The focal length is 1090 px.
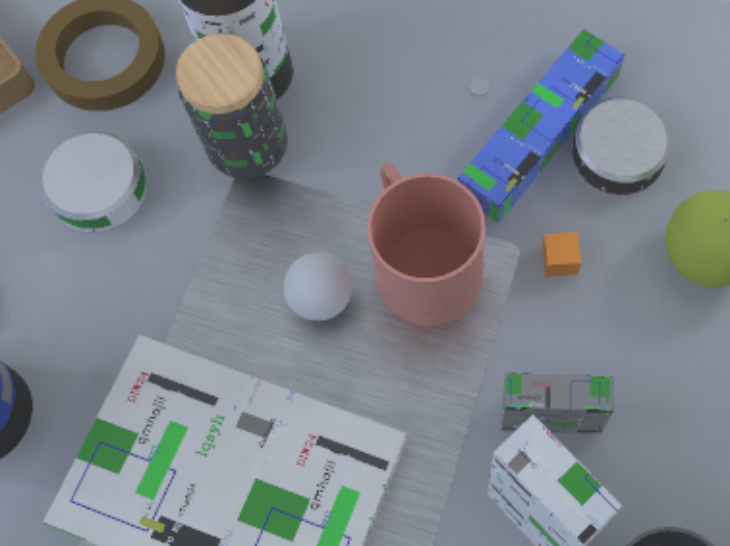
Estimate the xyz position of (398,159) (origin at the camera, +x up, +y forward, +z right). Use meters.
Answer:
(0.104, 0.991, 0.031)

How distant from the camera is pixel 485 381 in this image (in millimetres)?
911

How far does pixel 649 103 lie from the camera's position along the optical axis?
3.251ft

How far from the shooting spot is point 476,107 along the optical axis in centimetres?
100.3

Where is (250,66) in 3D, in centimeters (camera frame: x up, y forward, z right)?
(16.5, 88.1, -9.1)

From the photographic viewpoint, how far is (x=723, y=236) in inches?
33.84

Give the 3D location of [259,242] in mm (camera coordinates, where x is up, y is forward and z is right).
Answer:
(27, 971, -91)

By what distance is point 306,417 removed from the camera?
892mm

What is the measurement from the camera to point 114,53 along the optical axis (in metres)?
1.053

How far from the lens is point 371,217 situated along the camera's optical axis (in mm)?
852

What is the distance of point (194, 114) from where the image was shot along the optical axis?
0.894 meters

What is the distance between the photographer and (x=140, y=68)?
101.7 cm
